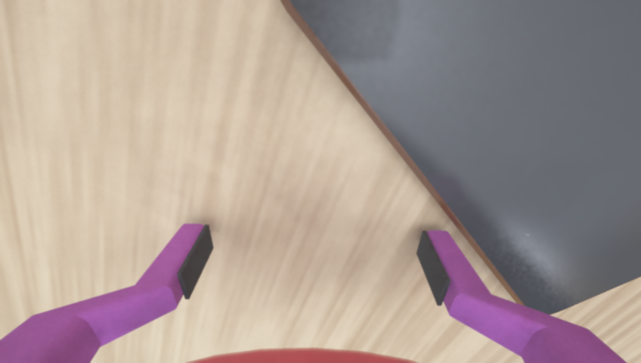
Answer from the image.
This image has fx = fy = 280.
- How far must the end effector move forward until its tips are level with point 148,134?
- 0.7 cm
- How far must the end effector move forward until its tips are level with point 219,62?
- 0.8 cm
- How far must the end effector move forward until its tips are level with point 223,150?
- 0.7 cm
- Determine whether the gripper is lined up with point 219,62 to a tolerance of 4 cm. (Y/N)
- N
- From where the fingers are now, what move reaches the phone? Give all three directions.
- right by 5.3 cm, up by 4.2 cm, back by 0.1 cm
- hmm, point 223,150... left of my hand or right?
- left
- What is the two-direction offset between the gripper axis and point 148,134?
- left by 5.2 cm, up by 3.6 cm
